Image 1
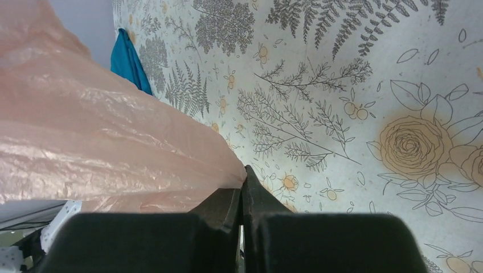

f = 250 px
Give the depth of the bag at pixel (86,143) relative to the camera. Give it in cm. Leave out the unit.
13.5

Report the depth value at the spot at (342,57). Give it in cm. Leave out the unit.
18.2

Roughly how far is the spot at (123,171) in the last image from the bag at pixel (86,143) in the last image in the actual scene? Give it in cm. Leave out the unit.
2.7

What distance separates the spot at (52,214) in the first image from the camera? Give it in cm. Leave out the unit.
73.0

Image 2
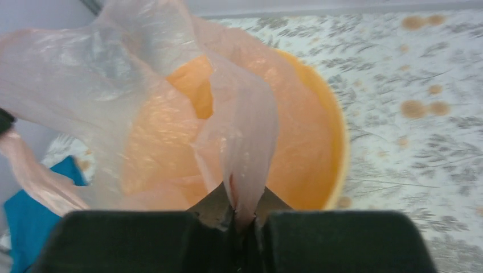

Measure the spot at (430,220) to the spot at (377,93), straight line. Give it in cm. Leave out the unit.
23.3

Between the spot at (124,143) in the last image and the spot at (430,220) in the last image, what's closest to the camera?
spot at (124,143) in the last image

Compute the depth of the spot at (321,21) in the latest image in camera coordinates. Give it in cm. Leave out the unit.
56.9

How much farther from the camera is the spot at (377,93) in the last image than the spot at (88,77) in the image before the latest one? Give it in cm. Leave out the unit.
32.6

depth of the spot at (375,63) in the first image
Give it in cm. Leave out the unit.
16.5

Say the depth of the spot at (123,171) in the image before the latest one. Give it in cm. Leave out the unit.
13.2

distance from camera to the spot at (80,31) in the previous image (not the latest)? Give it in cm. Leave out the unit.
63.6

